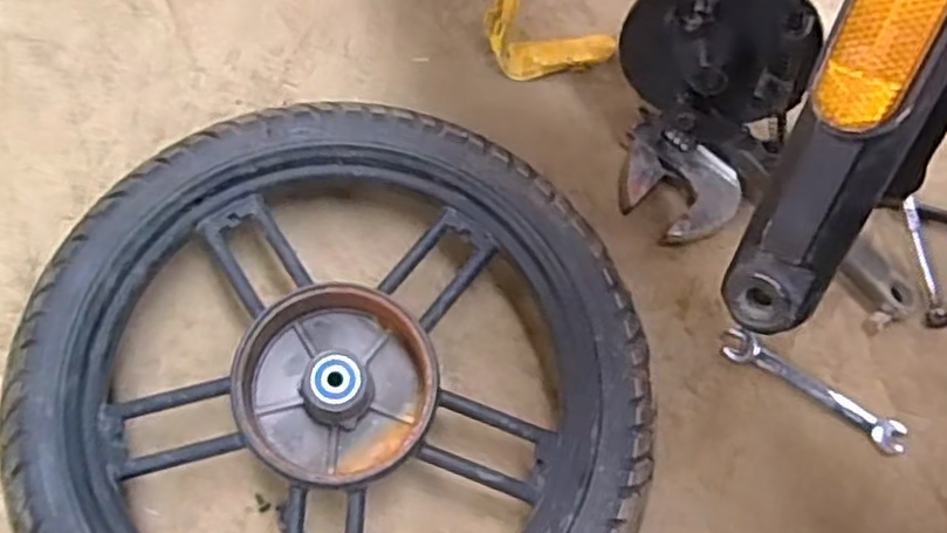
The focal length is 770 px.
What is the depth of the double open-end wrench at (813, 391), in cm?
53.8
